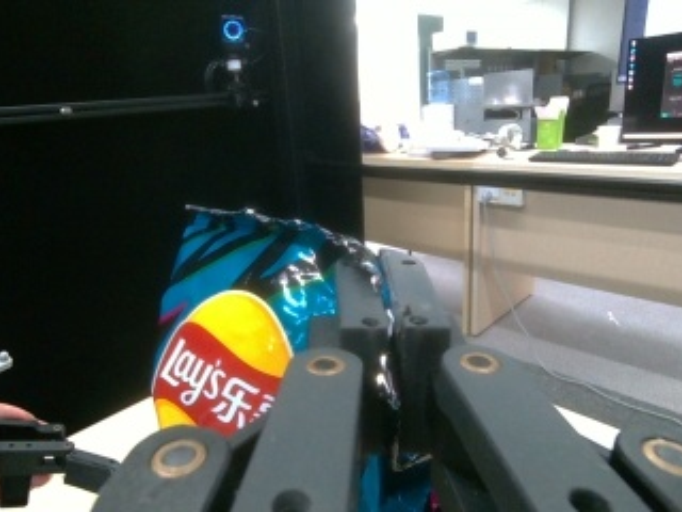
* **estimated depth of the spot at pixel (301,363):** 0.07 metres
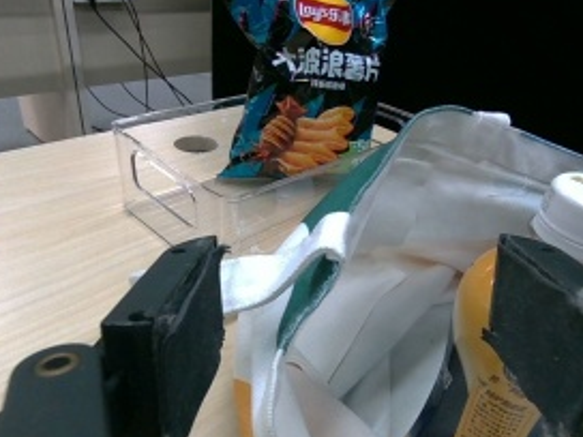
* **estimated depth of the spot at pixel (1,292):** 0.31 metres
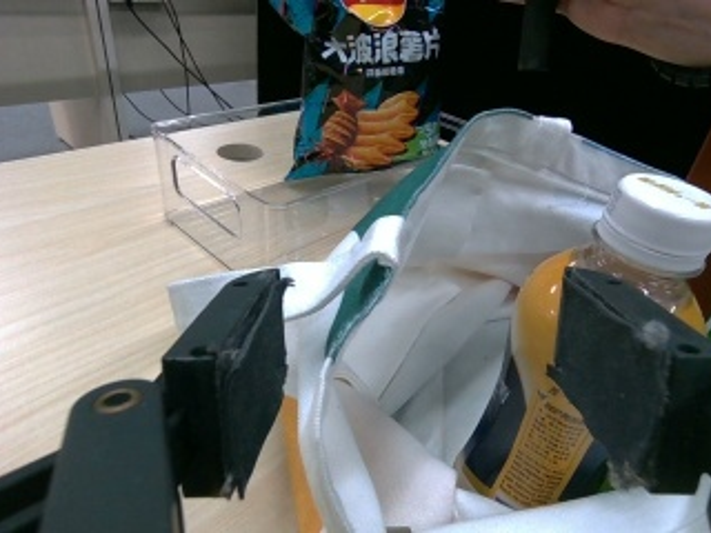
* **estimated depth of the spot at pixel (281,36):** 1.42 metres
